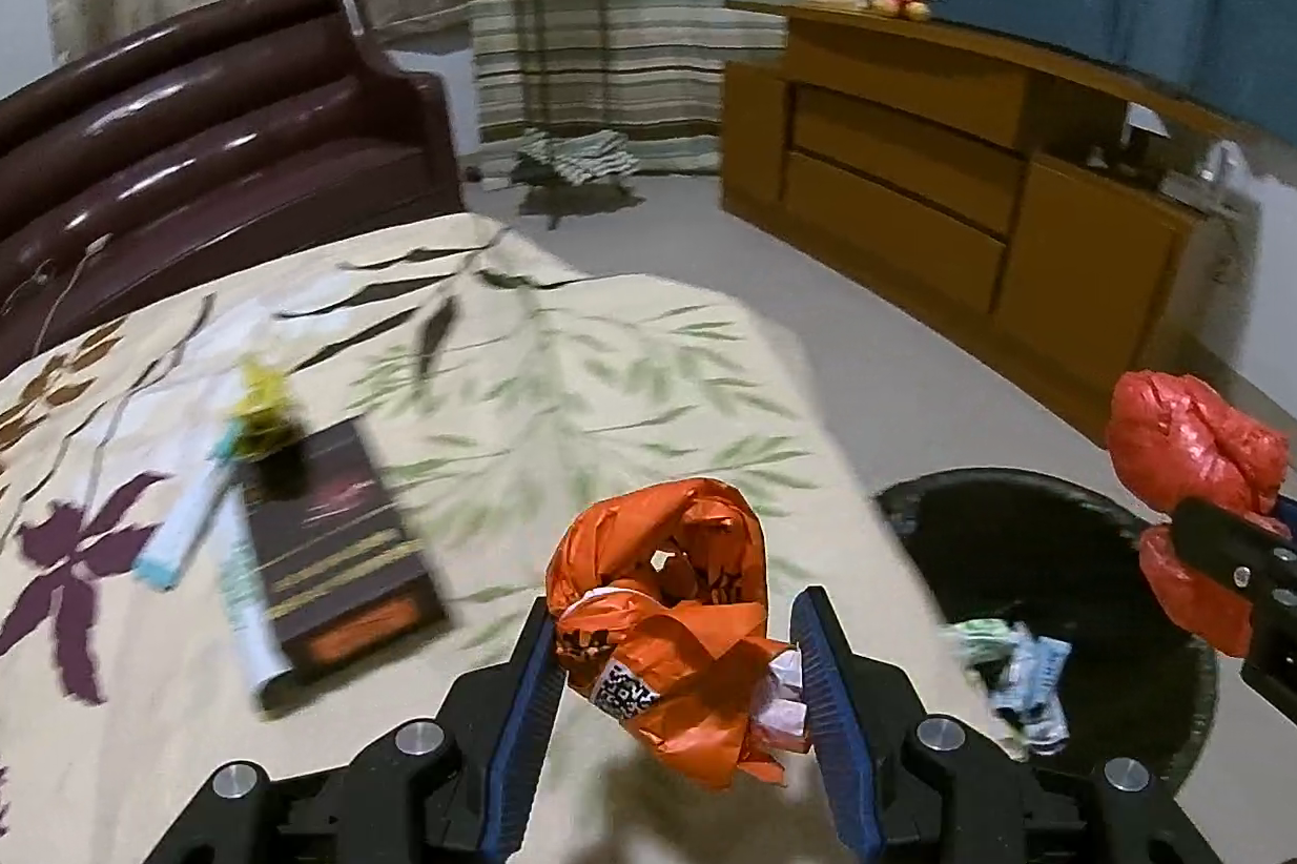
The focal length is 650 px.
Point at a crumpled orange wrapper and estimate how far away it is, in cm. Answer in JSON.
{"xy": [670, 636], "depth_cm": 9.9}
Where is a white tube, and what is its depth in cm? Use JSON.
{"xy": [247, 621], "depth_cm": 16.1}
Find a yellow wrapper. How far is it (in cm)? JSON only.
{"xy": [264, 405], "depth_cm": 18.5}
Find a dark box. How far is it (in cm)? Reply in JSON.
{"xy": [333, 556], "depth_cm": 17.1}
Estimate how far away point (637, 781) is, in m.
0.14
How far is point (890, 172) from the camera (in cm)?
129.6
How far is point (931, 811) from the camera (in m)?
0.06
